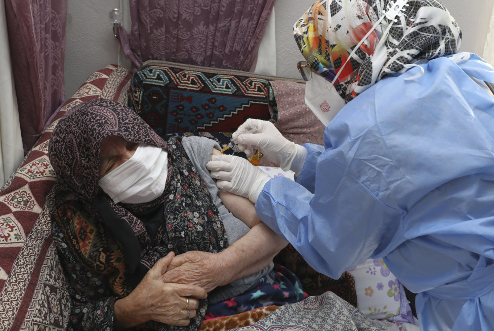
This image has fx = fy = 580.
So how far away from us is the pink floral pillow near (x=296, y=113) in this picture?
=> about 67.0 in
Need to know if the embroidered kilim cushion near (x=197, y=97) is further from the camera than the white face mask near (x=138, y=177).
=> yep
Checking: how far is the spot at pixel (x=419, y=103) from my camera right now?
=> about 39.7 in
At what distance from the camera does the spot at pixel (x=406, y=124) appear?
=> about 39.8 in
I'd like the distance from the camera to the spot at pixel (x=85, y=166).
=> about 46.3 in
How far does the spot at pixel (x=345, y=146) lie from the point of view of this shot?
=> about 41.4 in
